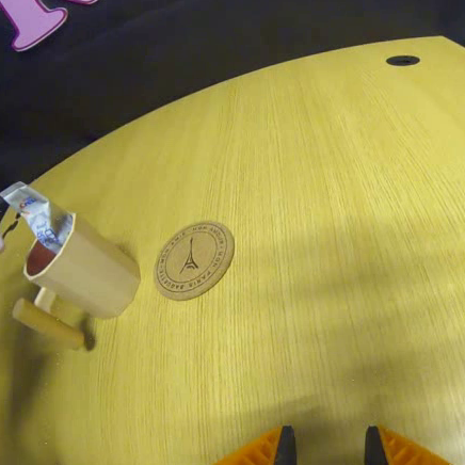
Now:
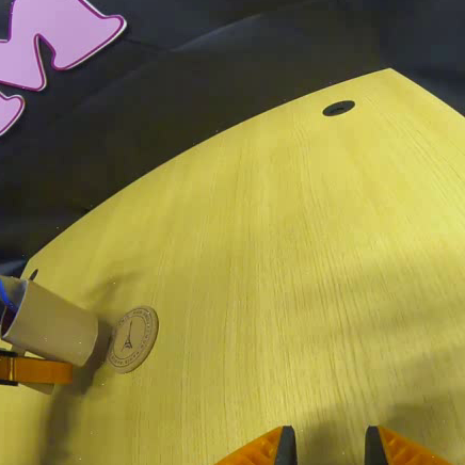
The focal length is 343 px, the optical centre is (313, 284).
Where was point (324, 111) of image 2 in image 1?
[388, 61]
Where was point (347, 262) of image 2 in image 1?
[458, 188]
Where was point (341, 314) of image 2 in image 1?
out of view
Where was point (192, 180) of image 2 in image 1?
[245, 106]
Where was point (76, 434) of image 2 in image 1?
[111, 374]
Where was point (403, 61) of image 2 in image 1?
[458, 33]
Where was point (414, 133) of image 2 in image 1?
out of view
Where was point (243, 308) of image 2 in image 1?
[354, 221]
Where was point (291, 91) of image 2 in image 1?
[348, 39]
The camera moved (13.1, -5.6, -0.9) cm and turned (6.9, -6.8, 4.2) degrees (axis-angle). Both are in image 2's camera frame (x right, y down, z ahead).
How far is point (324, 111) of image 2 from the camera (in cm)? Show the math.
In image 1: (388, 61)
Lens distortion: too large to triangulate
Depth ~ 47.7 cm
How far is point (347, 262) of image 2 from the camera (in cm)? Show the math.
In image 1: (458, 188)
Lens distortion: too large to triangulate
Depth ~ 28.4 cm
